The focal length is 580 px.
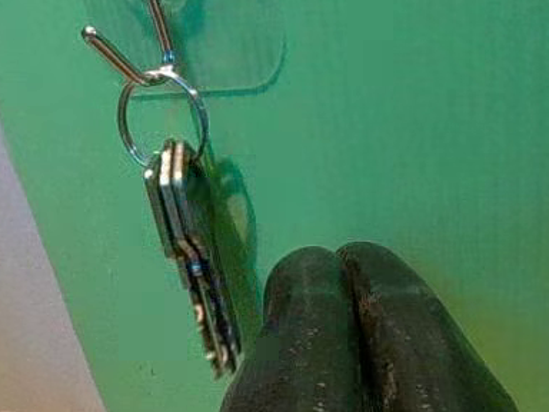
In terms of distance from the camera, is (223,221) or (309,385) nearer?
(309,385)

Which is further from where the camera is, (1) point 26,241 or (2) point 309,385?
(1) point 26,241

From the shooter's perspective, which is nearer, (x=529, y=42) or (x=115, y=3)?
(x=529, y=42)

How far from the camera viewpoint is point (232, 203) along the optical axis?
0.416 feet

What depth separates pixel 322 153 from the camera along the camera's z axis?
0.10 metres

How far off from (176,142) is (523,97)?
0.07 meters

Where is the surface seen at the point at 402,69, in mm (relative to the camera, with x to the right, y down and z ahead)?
(20, -21, 89)

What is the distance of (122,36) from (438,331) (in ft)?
0.31

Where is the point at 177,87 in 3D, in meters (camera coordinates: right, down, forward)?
(-0.020, -0.025, 0.124)

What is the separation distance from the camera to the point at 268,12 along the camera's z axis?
10.3 cm

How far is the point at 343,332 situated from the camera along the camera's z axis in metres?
0.07

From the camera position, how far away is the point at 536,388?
9.4 centimetres

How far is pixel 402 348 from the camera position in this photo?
7.1 centimetres

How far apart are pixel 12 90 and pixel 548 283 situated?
0.16 metres

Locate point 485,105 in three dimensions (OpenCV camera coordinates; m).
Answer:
(0.030, -0.014, 0.082)

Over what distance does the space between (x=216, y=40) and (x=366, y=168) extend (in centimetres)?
3.9

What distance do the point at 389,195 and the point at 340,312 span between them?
0.086 feet

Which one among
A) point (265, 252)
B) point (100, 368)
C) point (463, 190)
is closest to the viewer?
point (463, 190)

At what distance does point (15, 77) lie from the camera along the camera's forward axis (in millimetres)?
177

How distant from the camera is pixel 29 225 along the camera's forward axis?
0.709ft

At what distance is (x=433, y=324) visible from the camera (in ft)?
0.26

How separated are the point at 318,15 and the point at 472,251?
4.6 centimetres

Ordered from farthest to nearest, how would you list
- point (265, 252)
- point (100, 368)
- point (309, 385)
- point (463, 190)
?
1. point (100, 368)
2. point (265, 252)
3. point (463, 190)
4. point (309, 385)
